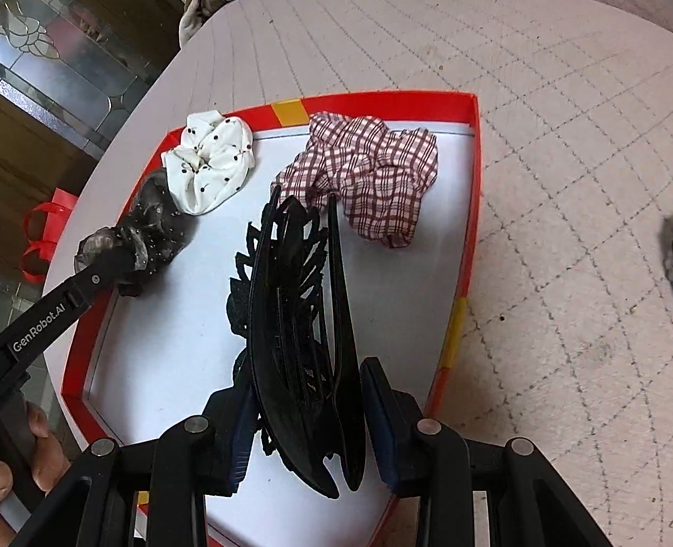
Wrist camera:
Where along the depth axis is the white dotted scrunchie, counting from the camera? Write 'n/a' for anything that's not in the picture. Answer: About 0.203 m.
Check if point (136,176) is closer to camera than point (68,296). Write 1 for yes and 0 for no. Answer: 0
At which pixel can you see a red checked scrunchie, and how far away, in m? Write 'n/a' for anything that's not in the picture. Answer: (367,177), 0.137 m
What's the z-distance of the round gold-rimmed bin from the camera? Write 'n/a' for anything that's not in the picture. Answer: n/a
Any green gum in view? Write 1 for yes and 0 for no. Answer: 0
